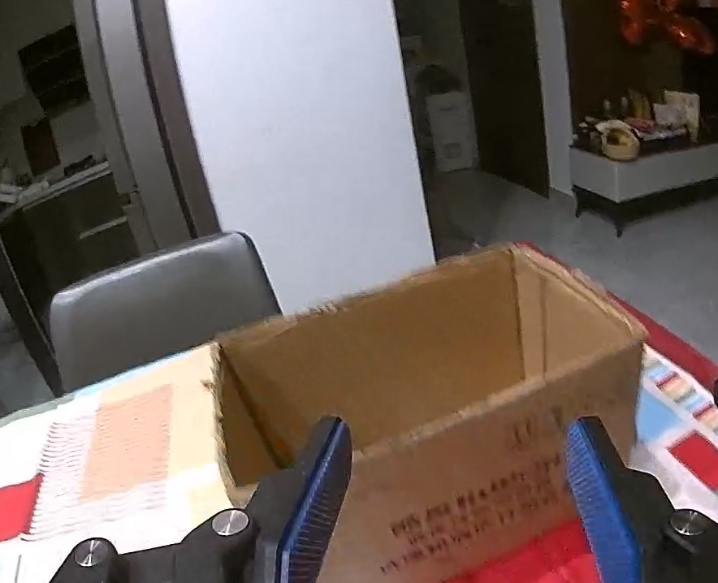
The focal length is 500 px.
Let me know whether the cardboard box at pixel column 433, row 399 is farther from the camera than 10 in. yes
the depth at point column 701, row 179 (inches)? 84.4 in
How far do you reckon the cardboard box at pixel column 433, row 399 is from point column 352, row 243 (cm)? 111.6 cm
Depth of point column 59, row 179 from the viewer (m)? 2.962 m
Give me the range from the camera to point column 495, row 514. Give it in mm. 261 mm
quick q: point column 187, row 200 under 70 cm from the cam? no
